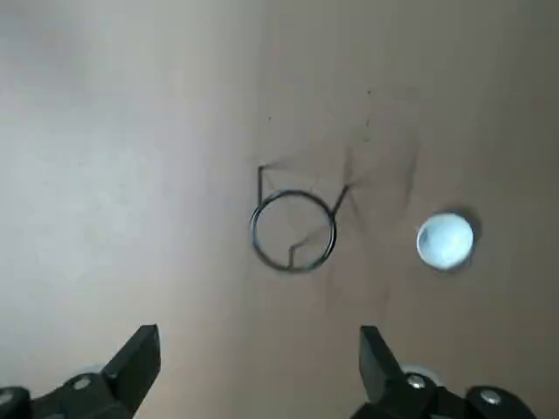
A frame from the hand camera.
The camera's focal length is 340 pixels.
From where this photo was taken, how far away is the spot at pixel (x=234, y=302), in centimetres? Roughly is fine.
around 48cm
Quick one: the spot at pixel (x=224, y=324) or the spot at pixel (x=274, y=101), which is farther out from the camera?
the spot at pixel (x=224, y=324)
How far off is the spot at pixel (x=251, y=289) from whoever took this picture, in centimetres? Roughly is fine.
around 47cm
what is distance of the spot at pixel (x=24, y=46) to the camera
Answer in centimetres. Roughly is fine.
around 41cm
How much is the distance from the spot at pixel (x=224, y=324) to the spot at pixel (x=458, y=50), in centimetres? Roughly is fine.
around 46cm
Which is nearer in depth, the spot at pixel (x=458, y=50) or the spot at pixel (x=351, y=311)?
the spot at pixel (x=458, y=50)
